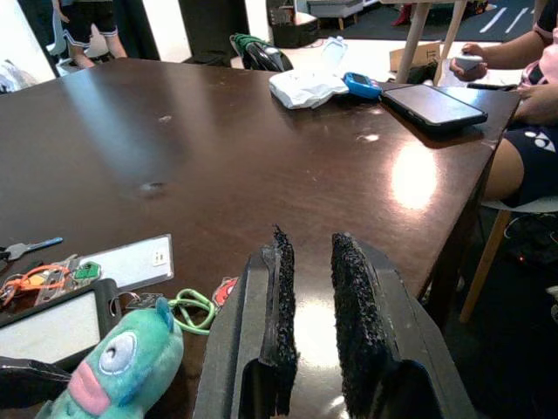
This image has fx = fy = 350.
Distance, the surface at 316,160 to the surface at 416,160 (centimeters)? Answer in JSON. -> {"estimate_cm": 10.9}
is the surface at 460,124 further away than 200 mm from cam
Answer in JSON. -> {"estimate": true}
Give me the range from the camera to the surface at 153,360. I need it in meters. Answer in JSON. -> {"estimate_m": 0.182}
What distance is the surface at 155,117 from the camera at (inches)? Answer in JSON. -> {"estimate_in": 23.5}
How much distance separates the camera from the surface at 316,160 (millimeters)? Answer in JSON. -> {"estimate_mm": 410}
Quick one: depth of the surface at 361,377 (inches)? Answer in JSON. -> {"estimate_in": 2.9}
